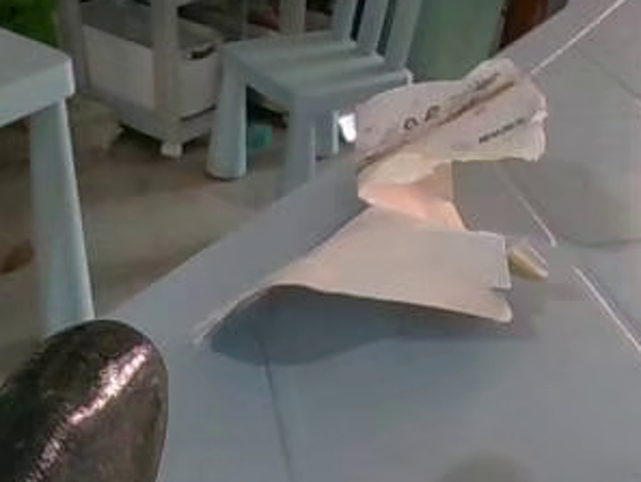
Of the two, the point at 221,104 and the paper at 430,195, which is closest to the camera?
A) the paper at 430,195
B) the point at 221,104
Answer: A
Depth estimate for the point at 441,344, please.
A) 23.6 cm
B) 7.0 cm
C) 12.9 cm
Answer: A
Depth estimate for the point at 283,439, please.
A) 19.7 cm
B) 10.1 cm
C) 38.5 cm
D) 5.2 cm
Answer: A
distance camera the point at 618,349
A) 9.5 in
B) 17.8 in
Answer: A
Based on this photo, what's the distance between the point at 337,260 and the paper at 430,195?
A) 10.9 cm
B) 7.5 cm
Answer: B
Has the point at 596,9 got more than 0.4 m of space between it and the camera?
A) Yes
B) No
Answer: A
